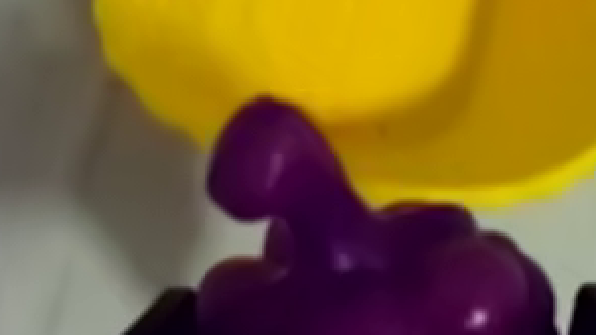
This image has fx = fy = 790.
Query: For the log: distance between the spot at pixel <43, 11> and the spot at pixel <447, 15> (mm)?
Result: My estimate is 197 mm.
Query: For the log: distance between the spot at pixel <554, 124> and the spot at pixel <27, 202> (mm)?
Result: My estimate is 242 mm.
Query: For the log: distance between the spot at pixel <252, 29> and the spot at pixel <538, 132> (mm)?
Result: My estimate is 144 mm.
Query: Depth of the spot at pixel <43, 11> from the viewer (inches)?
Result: Roughly 14.3 in.
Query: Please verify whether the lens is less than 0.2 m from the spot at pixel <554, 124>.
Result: No
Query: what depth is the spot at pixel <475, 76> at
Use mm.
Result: Maybe 367 mm.
